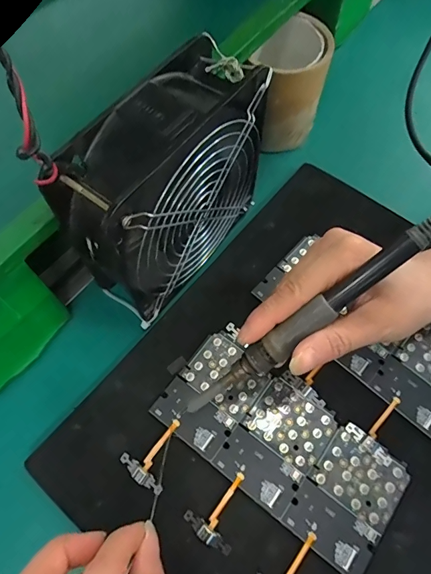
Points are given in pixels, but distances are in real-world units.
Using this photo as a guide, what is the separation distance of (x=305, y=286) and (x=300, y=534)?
0.523 ft

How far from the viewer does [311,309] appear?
0.743 ft

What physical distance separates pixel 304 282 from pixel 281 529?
0.525 feet

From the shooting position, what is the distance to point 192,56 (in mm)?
260

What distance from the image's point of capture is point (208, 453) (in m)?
0.274

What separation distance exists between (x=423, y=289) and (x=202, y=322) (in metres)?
0.160

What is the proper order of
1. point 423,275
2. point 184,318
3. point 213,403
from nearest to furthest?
1. point 423,275
2. point 213,403
3. point 184,318

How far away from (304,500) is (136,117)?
259mm

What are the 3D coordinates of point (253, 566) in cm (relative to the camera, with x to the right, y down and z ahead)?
(2.4, 17.5, 25.0)

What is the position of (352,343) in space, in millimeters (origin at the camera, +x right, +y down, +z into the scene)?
(77, 32, 225)

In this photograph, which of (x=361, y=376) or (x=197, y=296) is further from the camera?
(x=197, y=296)

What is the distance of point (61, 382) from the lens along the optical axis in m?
0.324

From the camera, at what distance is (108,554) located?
179 millimetres

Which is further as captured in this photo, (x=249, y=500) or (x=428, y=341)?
(x=428, y=341)

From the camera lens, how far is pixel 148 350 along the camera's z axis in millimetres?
314

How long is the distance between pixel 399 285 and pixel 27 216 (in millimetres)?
228

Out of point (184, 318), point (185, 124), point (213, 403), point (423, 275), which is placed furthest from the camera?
point (184, 318)

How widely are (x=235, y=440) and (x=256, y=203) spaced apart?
0.692 feet

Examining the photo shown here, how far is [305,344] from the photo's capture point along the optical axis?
22.3cm

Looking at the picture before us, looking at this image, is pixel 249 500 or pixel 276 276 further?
pixel 276 276

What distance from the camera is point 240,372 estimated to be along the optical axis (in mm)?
248

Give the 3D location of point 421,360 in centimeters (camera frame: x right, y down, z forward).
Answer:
(15.4, 5.5, 30.0)

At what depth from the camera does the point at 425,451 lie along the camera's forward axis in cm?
28.9
